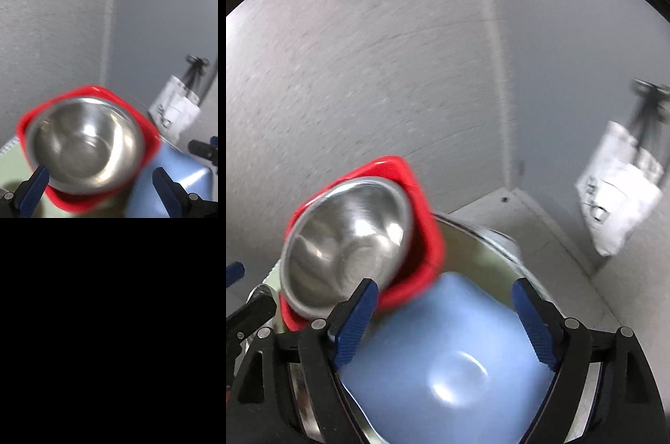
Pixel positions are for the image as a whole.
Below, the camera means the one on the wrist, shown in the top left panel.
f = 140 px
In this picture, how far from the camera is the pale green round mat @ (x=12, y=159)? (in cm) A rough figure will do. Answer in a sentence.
The range from the camera to the pale green round mat @ (x=12, y=159) is 24cm.

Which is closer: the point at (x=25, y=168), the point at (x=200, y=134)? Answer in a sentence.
Of the point at (x=25, y=168) and the point at (x=200, y=134), the lower depth value goes to the point at (x=25, y=168).

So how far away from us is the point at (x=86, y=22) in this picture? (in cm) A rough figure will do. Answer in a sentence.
Relative to the camera, the point at (x=86, y=22) sits at a depth of 73cm.

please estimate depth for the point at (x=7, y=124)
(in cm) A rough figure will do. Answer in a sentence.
From where the picture was taken, the point at (x=7, y=124) is about 64cm away.

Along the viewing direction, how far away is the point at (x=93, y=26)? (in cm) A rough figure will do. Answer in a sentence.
The point at (x=93, y=26) is at a depth of 79cm.

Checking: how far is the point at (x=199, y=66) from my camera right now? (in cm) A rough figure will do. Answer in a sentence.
The camera sees the point at (x=199, y=66) at a depth of 63cm.

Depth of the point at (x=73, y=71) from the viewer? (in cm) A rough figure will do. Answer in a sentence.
The range from the camera to the point at (x=73, y=71) is 87cm.

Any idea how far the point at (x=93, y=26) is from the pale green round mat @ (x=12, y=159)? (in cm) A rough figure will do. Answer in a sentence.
Taking depth into account, the point at (x=93, y=26) and the pale green round mat @ (x=12, y=159) are 87cm apart.

